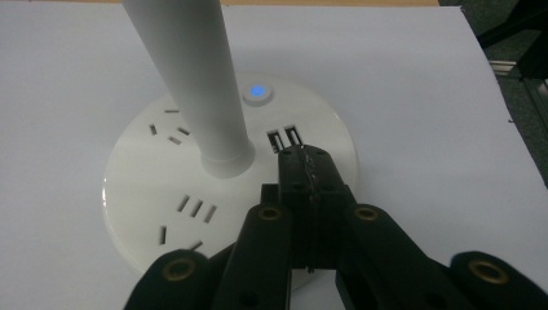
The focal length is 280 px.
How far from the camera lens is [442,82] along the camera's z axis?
0.626ft

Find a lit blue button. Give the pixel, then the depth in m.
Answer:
[257,92], 0.149 m

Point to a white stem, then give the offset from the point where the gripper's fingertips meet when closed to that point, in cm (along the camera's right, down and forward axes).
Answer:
[194,83], offset (-3.2, -2.7, -3.0)

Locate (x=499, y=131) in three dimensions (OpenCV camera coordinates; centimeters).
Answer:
(13.5, -1.4, 16.6)

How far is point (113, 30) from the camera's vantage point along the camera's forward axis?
0.800ft

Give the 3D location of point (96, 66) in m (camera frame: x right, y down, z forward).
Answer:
(-0.138, -0.069, 0.217)

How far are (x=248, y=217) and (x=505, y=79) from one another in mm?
1409

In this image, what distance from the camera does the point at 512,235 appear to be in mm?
132

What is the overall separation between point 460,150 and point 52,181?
0.236 meters

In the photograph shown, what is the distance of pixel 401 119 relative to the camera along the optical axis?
6.87 inches

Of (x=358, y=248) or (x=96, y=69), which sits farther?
(x=96, y=69)

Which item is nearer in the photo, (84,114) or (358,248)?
(358,248)

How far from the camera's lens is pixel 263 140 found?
134 millimetres

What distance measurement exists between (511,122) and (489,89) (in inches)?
1.09

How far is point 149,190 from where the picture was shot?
0.122 metres

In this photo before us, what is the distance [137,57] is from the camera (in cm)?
22.1

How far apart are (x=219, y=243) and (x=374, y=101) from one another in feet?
0.442

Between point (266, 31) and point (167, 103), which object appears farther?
point (266, 31)

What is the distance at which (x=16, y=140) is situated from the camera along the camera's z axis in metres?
0.179
